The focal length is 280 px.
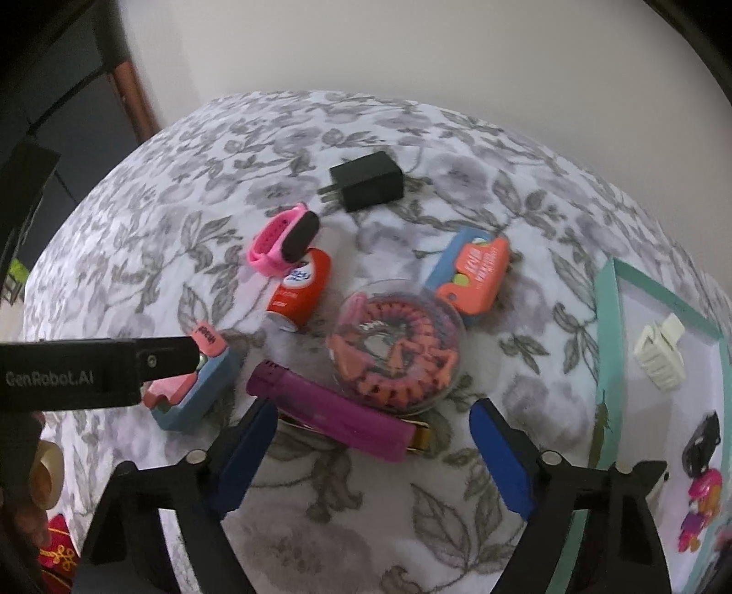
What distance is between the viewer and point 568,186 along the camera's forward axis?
0.797 feet

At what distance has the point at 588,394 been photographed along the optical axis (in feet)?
0.475

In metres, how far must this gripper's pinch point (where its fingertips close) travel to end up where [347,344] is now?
0.030

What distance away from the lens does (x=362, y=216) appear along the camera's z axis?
21.8 cm

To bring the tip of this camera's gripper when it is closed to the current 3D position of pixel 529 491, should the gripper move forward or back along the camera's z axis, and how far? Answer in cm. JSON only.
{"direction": "back", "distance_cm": 7.2}

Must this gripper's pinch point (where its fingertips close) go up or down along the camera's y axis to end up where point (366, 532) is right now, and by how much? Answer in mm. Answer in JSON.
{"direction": "down", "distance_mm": 75}

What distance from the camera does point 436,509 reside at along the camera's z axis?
0.124 meters

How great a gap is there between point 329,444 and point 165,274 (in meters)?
0.206

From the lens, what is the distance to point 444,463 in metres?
0.135

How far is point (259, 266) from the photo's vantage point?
6.84 inches

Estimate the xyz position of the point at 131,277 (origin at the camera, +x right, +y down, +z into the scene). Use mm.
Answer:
(-242, -46, 206)

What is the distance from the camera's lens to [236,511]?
0.123 metres

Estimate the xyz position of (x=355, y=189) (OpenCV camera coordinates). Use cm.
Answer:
(-1.2, -10.4, 20.4)

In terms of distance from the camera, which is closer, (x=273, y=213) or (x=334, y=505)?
(x=334, y=505)

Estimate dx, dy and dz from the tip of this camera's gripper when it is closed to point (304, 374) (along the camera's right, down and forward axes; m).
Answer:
(-0.040, -0.006, 0.032)

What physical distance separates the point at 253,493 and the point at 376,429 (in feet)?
0.284

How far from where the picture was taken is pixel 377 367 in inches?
5.17

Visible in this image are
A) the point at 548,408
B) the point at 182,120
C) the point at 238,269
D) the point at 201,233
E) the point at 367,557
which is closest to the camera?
the point at 367,557

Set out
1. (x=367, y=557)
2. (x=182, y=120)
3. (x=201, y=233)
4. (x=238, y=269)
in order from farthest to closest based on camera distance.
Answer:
(x=182, y=120), (x=201, y=233), (x=238, y=269), (x=367, y=557)

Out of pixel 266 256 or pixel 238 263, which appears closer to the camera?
pixel 266 256

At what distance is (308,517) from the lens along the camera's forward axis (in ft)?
0.404

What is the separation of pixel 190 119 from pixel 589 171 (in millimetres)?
802

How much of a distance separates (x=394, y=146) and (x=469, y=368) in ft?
0.781

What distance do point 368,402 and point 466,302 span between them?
79 millimetres

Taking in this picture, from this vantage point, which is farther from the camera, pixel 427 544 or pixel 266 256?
pixel 266 256

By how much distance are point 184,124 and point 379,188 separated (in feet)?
1.979

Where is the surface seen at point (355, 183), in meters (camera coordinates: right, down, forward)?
(-0.012, -0.108, 0.200)
